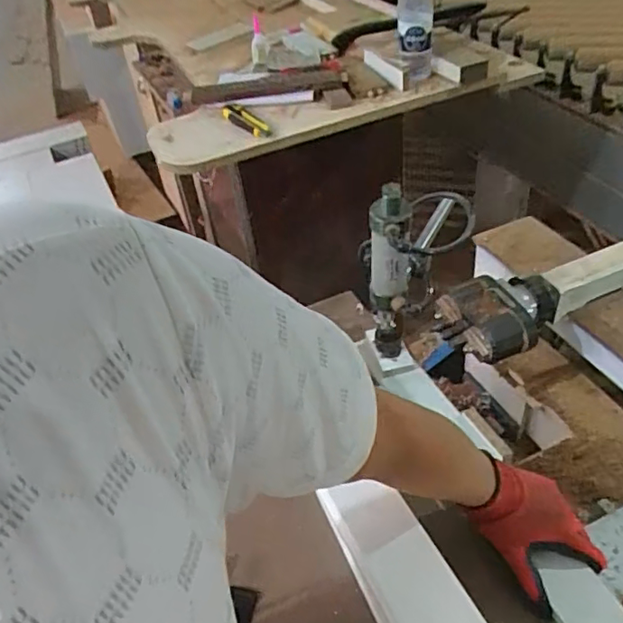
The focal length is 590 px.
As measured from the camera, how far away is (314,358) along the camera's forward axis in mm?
309

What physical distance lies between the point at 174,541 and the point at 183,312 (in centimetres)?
8.2

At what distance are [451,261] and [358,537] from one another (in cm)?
71.3

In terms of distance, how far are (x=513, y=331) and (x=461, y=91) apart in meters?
0.50

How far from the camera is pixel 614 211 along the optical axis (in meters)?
1.48

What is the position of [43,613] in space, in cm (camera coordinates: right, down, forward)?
(-7.9, 8.9, 17.3)

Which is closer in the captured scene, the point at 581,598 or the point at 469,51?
the point at 581,598

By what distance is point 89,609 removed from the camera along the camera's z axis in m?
0.18

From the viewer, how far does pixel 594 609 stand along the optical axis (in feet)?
1.90

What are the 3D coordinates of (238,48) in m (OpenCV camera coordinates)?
(-0.169, -0.610, 1.364)

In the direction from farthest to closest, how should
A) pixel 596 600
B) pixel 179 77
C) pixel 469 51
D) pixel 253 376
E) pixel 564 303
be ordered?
pixel 179 77
pixel 469 51
pixel 564 303
pixel 596 600
pixel 253 376

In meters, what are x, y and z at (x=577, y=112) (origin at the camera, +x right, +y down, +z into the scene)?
(0.668, -0.500, 1.477)

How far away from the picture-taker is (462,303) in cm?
90.8

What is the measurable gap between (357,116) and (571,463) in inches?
28.67

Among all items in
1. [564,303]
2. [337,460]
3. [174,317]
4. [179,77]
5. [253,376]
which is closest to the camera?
[174,317]

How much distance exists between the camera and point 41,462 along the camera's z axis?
0.589ft

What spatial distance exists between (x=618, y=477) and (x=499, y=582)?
486mm

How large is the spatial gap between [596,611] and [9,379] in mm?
612

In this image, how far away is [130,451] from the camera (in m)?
0.20

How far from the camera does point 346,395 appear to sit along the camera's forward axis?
1.105 ft

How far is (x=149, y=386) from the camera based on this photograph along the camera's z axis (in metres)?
0.21

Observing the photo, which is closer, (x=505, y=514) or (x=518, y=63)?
(x=505, y=514)
